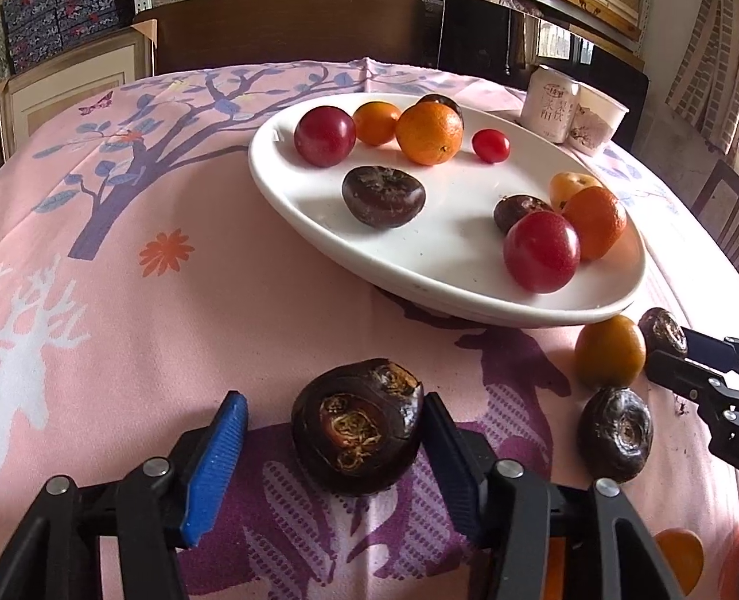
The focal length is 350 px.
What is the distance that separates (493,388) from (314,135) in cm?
17.1

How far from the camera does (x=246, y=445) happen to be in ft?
0.362

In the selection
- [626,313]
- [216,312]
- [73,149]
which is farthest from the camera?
[73,149]

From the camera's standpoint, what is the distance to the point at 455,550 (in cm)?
9.6

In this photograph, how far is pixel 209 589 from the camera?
0.244 ft

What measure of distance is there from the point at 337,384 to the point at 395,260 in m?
0.076

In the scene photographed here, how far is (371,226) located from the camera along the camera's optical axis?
0.180 meters

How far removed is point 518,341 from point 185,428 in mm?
148

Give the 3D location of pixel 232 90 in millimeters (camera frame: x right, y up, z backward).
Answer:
(-155, 250, -342)

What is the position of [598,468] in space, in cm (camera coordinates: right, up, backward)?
(9.4, -6.5, -10.7)

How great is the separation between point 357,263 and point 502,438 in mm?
88

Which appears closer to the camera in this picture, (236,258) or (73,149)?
(236,258)

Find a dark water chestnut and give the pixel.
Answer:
[357,425]

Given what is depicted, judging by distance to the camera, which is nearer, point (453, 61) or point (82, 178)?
point (82, 178)

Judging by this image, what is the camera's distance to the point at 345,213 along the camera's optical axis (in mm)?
186

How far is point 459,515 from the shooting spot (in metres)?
0.074

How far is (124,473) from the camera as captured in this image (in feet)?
0.303

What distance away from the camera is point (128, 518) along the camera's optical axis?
0.048 m
